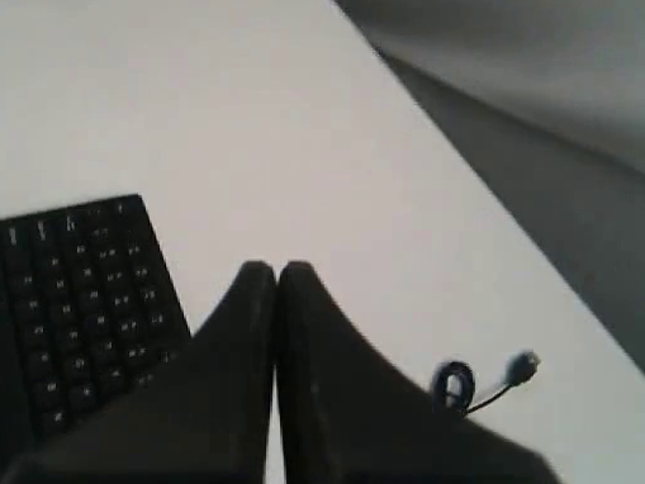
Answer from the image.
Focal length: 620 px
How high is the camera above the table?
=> about 41.2 cm
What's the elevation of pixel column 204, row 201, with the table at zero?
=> about 0.0 cm
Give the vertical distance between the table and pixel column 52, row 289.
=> about 1.5 cm
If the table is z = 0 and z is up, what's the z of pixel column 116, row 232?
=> about 1.5 cm
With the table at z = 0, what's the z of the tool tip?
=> about 30.4 cm
